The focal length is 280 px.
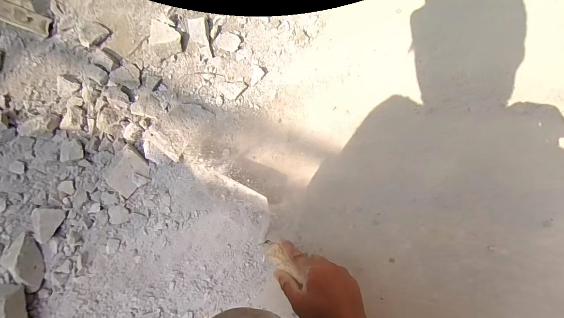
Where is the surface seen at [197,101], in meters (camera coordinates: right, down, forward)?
(-0.162, -0.111, 0.536)

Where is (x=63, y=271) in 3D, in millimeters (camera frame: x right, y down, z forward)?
(-421, 217, 540)

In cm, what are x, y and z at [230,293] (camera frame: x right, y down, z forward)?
(-9.2, 24.0, 50.3)

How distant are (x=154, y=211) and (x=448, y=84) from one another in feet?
1.879

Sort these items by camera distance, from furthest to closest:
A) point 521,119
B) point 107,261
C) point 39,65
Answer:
point 39,65 > point 107,261 > point 521,119

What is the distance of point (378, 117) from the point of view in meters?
0.489

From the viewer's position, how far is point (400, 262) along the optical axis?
46.9 cm

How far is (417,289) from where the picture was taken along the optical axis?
46.3 cm

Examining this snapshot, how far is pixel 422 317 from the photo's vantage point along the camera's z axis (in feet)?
1.497

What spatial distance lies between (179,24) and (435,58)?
0.477m

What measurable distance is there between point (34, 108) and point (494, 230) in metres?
0.889

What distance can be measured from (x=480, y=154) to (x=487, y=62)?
0.518 feet

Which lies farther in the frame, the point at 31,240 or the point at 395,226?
the point at 31,240

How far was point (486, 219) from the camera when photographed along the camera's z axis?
0.457 meters

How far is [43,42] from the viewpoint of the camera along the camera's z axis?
0.585 meters

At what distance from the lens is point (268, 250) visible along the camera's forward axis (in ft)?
1.367

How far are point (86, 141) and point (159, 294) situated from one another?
1.069ft

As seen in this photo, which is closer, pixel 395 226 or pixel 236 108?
pixel 395 226

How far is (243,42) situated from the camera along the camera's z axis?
1.736ft

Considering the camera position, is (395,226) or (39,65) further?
(39,65)

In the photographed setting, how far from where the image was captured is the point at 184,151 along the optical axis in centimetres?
48.6

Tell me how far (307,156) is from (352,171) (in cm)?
8.3

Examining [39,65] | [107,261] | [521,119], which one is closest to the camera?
[521,119]
